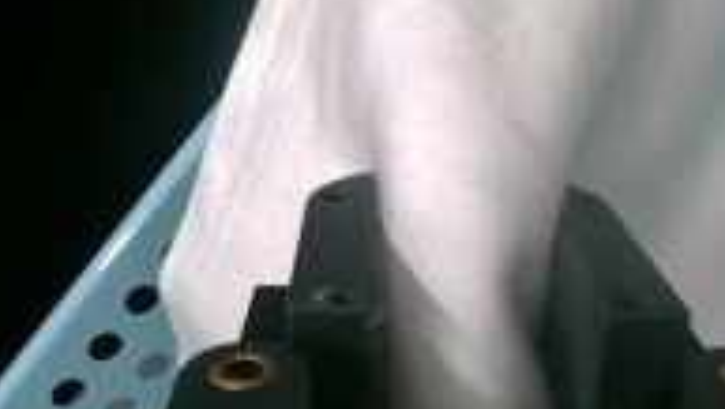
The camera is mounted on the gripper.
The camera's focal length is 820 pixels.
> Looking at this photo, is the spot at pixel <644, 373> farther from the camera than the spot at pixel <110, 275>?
no
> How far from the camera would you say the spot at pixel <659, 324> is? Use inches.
3
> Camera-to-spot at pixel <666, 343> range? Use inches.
3
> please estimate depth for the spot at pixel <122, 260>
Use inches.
8
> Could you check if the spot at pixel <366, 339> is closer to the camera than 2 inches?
no
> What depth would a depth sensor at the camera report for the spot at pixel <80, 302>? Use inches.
8
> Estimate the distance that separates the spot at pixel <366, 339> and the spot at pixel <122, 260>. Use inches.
5
